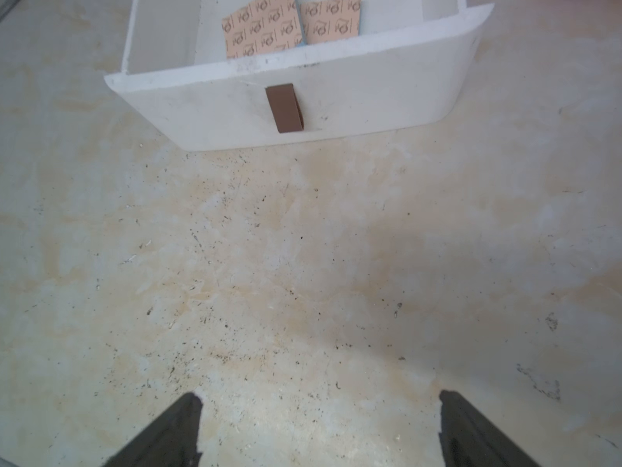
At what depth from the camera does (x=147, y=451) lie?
0.216 feet

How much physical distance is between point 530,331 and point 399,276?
0.303 feet

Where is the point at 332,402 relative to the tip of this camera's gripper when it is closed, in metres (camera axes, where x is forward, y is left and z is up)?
(0.097, -0.008, -0.063)

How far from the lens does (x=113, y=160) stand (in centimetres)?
29.0

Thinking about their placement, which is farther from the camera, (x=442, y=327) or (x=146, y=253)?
(x=146, y=253)

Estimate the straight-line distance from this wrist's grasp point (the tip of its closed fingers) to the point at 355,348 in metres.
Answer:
0.11

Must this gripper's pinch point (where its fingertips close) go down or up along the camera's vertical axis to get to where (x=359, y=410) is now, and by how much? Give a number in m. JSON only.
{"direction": "down", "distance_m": 0.066}

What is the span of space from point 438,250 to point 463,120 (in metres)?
0.10

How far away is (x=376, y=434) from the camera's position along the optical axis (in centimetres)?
17.9

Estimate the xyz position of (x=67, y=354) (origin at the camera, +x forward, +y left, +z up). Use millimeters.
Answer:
(251, 227, -106)

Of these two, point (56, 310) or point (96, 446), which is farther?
point (56, 310)

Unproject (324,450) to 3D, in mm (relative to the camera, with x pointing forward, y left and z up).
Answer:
(184, -10, -147)

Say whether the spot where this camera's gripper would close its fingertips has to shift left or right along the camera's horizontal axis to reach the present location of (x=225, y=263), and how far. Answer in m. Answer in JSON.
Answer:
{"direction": "left", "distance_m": 0.084}

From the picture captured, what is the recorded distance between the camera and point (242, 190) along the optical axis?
0.25 meters

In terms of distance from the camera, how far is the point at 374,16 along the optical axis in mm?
252

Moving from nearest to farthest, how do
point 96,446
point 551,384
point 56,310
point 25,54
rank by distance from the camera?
point 551,384 < point 96,446 < point 56,310 < point 25,54

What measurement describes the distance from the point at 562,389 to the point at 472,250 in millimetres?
98

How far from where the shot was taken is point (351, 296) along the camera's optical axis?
202mm

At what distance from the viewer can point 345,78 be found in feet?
0.57

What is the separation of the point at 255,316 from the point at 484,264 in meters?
0.18

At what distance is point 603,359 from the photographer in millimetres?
158

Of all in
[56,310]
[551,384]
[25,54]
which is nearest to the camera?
[551,384]

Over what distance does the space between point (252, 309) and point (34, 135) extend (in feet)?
1.12

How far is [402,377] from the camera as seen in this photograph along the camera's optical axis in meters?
0.18

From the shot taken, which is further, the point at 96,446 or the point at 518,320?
the point at 96,446

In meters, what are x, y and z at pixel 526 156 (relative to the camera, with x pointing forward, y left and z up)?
(0.195, -0.165, 0.055)

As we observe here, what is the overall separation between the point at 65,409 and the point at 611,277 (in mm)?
446
